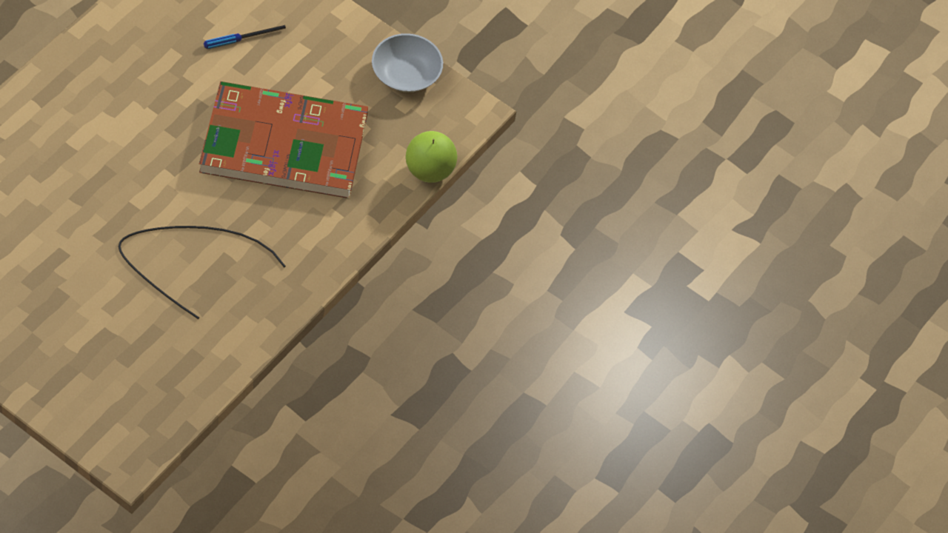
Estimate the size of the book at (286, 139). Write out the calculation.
Actual size ≈ 23.5 cm
Edges: (208, 126), (358, 152)
Apparent size = √((358 - 208)² + (152 - 126)²) = 152 px
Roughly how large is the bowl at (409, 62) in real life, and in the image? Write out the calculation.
Actual size ≈ 11.1 cm
Edges: (372, 62), (442, 62)
Apparent size = 442 - 372 = 70 px
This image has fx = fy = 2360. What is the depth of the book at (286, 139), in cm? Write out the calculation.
Distance from the camera = focal length · actual size / apparent size = 2360 · 23.5 / 152 = 364.9 cm
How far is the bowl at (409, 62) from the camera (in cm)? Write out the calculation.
Distance from the camera = focal length · actual size / apparent size = 2360 · 11.1 / 70 = 374.2 cm
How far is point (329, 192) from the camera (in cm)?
360.6
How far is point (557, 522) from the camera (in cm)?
428.2
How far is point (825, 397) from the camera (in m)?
4.469
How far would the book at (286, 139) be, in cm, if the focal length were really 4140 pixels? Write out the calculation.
Distance from the camera = focal length · actual size / apparent size = 4140 · 23.5 / 152 = 640.1 cm
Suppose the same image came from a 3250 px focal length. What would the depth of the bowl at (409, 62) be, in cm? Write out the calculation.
Distance from the camera = focal length · actual size / apparent size = 3250 · 11.1 / 70 = 515.4 cm
